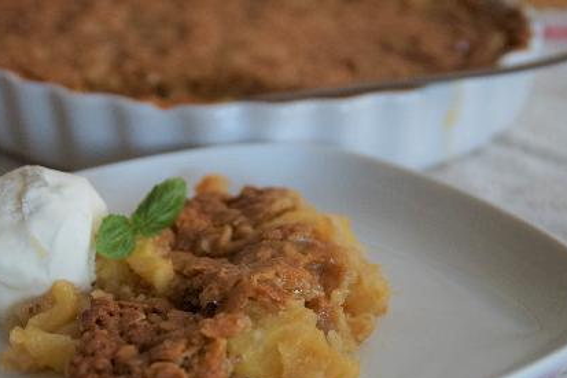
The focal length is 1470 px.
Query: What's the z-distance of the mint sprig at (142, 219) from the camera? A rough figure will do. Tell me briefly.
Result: I'd estimate 18 inches.
